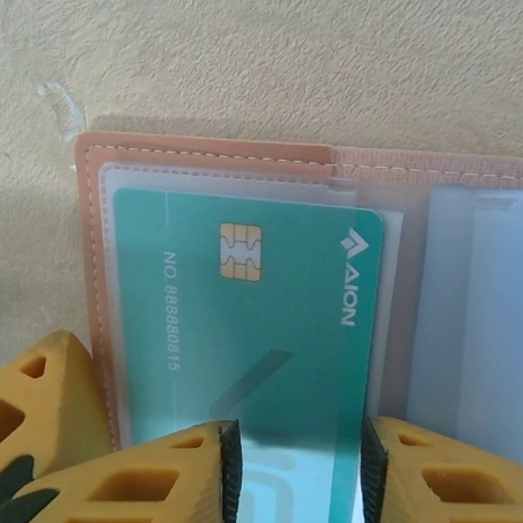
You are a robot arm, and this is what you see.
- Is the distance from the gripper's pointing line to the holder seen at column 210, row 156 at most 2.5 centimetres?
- No
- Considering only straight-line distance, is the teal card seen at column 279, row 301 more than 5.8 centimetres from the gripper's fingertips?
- No
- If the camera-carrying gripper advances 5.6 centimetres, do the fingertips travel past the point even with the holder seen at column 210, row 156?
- Yes
